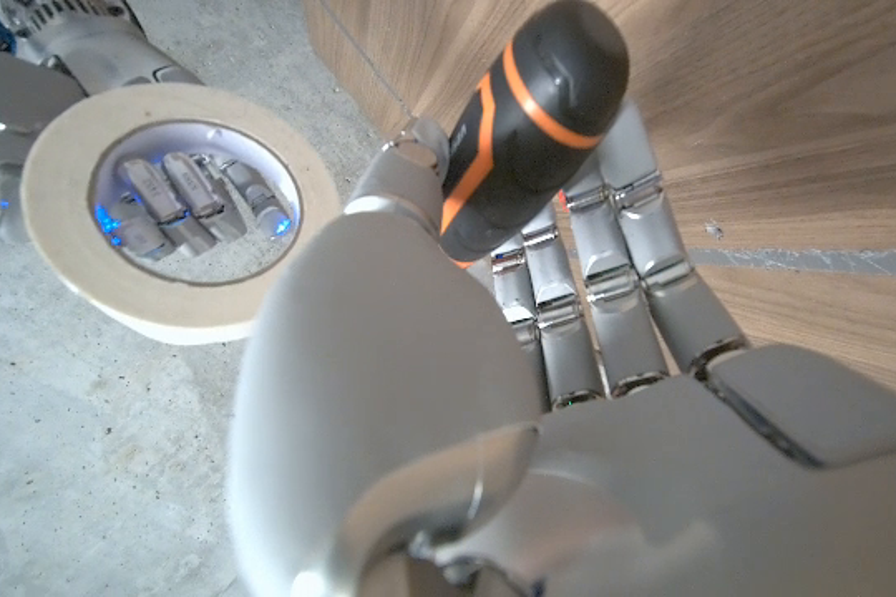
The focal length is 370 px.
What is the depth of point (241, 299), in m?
0.165
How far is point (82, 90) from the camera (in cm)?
21.2
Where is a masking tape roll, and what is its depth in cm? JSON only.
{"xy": [180, 312], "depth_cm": 15.3}
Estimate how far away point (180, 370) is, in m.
0.705
